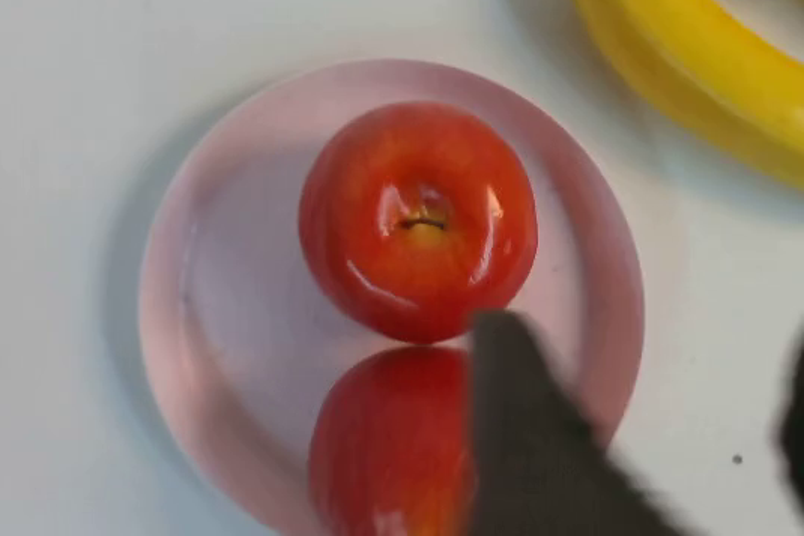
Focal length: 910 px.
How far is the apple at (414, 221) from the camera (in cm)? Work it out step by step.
Real size ≈ 7.5 cm
Opposite edges: (317, 281), (517, 159)
Apparent size = √((517 − 317)² + (281 − 159)²) = 234 px
Distance = focal length × real size / apparent size = 910 × 7.5 / 234 = 29.2 cm
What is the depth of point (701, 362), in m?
0.34
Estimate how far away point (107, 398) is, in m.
0.36
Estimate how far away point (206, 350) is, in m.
0.36
